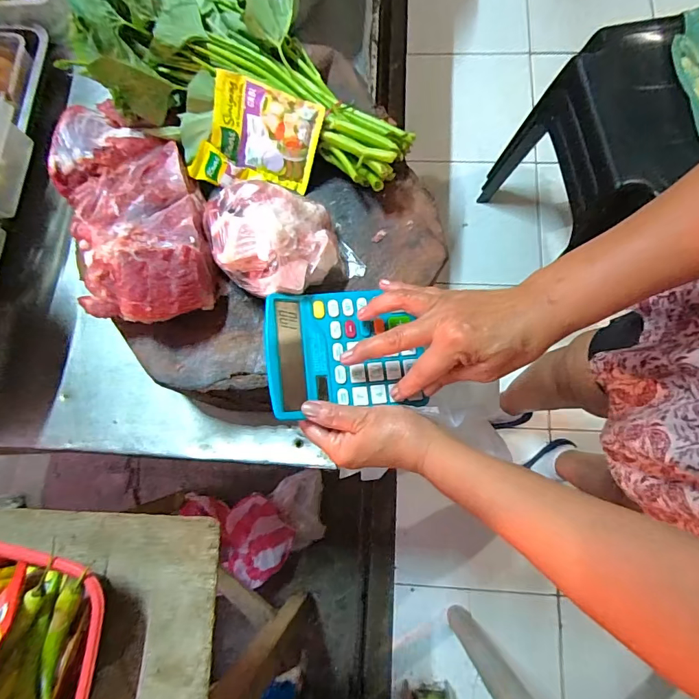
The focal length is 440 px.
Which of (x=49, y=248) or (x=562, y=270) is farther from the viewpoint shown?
(x=49, y=248)

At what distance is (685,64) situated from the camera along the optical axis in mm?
769

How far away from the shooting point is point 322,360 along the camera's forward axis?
40.6cm

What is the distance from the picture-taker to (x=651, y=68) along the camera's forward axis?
0.757 meters

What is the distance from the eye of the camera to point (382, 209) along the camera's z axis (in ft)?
1.547

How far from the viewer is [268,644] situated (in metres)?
0.760

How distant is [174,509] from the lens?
110.6 centimetres

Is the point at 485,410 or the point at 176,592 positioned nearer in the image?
the point at 176,592

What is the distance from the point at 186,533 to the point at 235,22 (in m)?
0.504

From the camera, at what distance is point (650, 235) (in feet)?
1.057

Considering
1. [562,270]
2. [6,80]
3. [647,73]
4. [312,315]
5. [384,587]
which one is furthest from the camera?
[384,587]

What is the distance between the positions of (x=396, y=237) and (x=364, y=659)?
103.6 cm

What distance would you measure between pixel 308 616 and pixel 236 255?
1032 millimetres

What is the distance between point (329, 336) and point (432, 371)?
0.107 m

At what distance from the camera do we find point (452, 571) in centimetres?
108.3

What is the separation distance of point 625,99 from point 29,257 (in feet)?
3.187

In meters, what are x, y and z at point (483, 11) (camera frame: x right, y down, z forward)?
(0.429, -1.085, 1.403)

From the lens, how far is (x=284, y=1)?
448 millimetres

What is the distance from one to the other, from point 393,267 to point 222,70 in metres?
0.259

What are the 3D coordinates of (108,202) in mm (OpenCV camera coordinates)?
(-235, -143, 425)

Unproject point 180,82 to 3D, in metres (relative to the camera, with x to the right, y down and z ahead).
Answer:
(-0.174, -0.274, 0.449)

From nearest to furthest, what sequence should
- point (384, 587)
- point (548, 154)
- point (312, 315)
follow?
point (312, 315)
point (384, 587)
point (548, 154)

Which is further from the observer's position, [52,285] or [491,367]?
[52,285]
